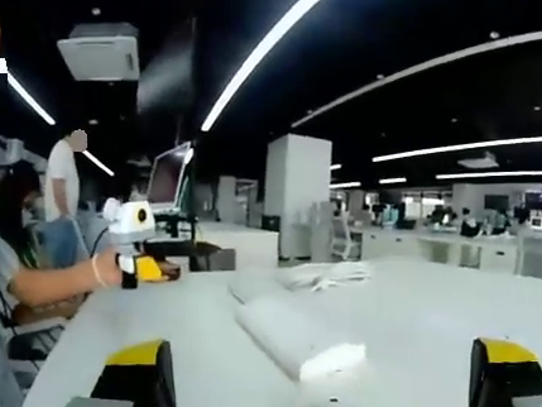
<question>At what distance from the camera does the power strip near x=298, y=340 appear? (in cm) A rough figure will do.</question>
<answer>The power strip near x=298, y=340 sits about 29 centimetres away.</answer>
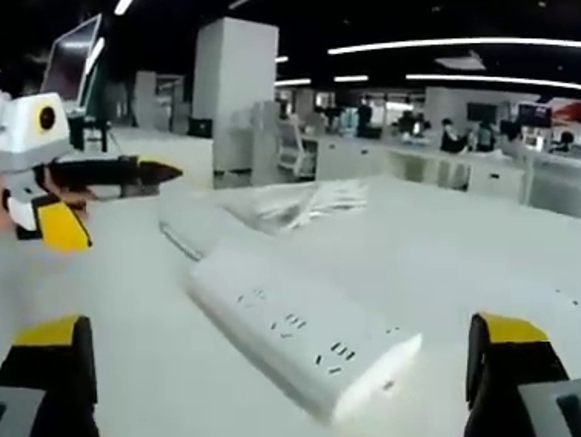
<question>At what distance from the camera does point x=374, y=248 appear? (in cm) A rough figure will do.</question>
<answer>Point x=374, y=248 sits about 45 centimetres away.</answer>
